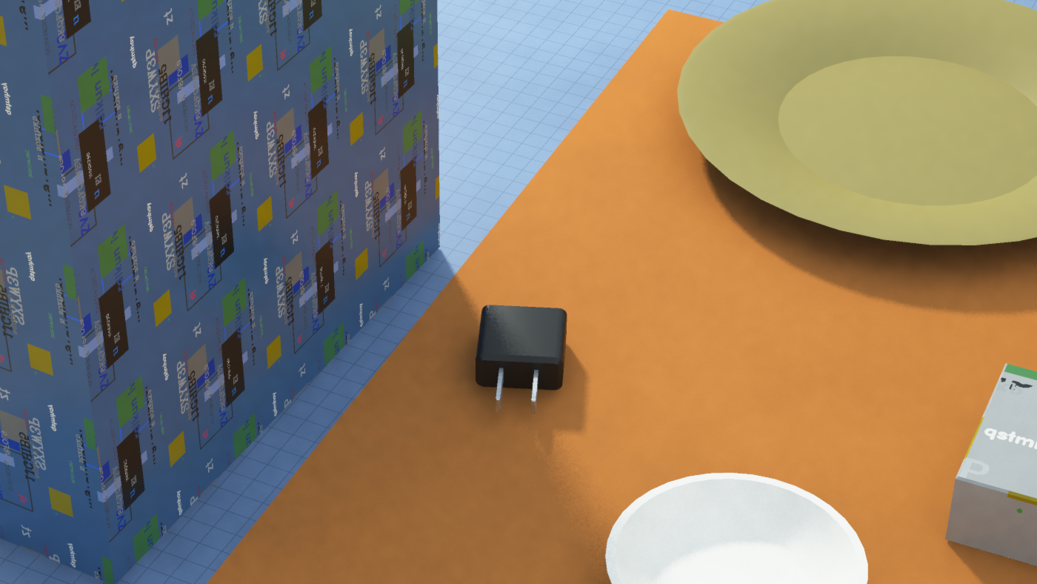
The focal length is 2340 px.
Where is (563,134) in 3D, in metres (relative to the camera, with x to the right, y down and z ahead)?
(0.019, -0.067, 0.991)

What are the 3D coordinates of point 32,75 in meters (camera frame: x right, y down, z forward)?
(-0.136, -0.061, 0.656)

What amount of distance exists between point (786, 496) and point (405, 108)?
202 millimetres

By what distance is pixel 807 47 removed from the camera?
103.2 centimetres

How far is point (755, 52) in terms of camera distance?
1.022m

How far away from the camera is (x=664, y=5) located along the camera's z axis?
3.535 ft

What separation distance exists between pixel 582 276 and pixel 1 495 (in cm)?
24.9

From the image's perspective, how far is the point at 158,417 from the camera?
2.510 feet

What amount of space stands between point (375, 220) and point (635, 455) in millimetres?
132

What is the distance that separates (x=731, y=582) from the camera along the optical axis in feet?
2.529

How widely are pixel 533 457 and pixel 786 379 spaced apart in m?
0.103

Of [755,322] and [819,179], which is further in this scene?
[819,179]

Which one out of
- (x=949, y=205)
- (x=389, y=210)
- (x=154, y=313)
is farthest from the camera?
(x=949, y=205)

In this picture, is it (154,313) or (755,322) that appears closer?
(154,313)

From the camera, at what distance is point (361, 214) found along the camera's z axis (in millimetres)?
854

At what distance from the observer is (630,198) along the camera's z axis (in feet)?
3.126

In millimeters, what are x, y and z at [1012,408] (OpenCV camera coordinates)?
(170, 40, 805)

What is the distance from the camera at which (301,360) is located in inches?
33.30

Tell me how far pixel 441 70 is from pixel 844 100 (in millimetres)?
176

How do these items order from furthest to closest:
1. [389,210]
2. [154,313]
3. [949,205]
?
[949,205] > [389,210] > [154,313]

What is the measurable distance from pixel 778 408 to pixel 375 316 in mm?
157

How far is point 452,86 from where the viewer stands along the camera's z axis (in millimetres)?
1020

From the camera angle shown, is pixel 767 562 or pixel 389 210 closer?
pixel 767 562
